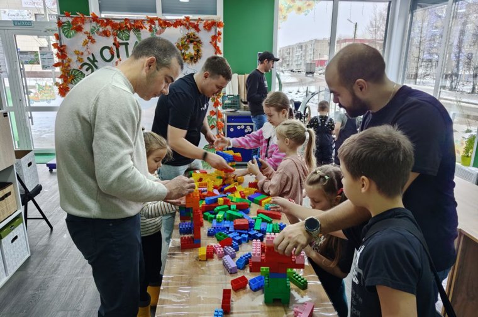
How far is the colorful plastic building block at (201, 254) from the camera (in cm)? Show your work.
Edge pixels: (202, 246), (202, 261)
Physical span ≈ 6.8 cm
Span in pixels = 261 - 246 = 15 px
Focal length ≈ 310 px
Depth = focal length * physical span / span in pixels = 310 * 6.8 / 15 = 140.5 cm
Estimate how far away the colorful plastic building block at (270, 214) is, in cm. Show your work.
Edge pixels: (256, 212), (281, 216)
Physical span ≈ 15.7 cm
Span in pixels = sqrt((281 - 256)^2 + (216 - 212)^2) = 25 px
Depth = focal length * physical span / span in pixels = 310 * 15.7 / 25 = 194.7 cm
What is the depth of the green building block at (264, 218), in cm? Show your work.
Edge pixels: (257, 215), (272, 222)
Physical span ≈ 10.0 cm
Span in pixels = sqrt((272 - 257)^2 + (222 - 215)^2) = 17 px
Depth = focal length * physical span / span in pixels = 310 * 10.0 / 17 = 182.4 cm
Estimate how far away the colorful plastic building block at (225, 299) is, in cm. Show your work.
Edge pixels: (226, 288), (225, 314)
Physical span ≈ 9.7 cm
Span in pixels = sqrt((226 - 225)^2 + (314 - 288)^2) = 26 px
Depth = focal length * physical span / span in pixels = 310 * 9.7 / 26 = 115.7 cm
